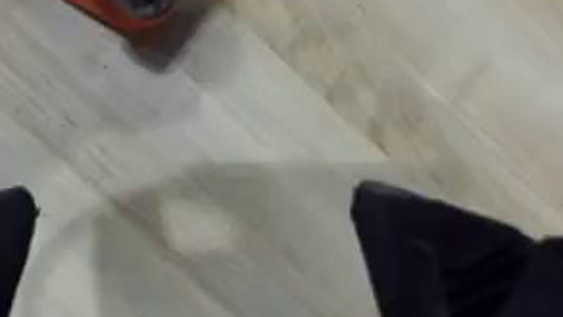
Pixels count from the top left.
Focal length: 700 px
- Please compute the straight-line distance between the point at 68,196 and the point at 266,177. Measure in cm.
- It comes to 12.1 cm.
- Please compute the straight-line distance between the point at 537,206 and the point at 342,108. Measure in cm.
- It comes to 13.5 cm.
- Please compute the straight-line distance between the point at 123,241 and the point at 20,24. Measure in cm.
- It comes to 14.5 cm.
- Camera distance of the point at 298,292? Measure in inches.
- It's roughly 17.1 in from the lens.
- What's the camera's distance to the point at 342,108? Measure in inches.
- It's roughly 17.2 in from the lens.
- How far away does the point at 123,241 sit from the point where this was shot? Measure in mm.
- Its depth is about 418 mm.
